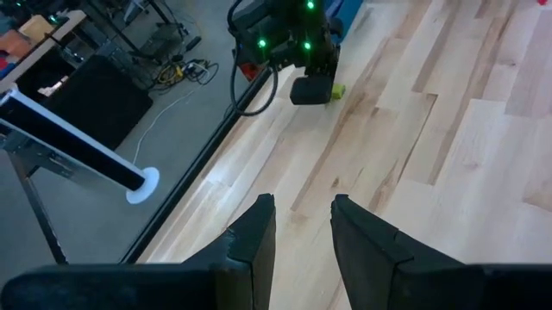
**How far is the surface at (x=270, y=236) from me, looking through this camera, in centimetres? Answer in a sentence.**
Looking through the camera, the surface at (x=270, y=236) is about 8.1 cm away.

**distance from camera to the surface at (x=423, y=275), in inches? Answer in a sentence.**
The z-distance from the camera to the surface at (x=423, y=275) is 1.9 in.

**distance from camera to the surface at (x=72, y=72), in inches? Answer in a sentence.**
The distance from the camera to the surface at (x=72, y=72) is 94.0 in.

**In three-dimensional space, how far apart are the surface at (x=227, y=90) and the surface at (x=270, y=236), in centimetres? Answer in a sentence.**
Between the surface at (x=227, y=90) and the surface at (x=270, y=236), the distance is 228.6 cm.

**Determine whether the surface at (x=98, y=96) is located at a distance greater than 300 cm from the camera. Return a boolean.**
False

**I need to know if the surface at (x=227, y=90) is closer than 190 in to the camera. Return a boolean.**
True

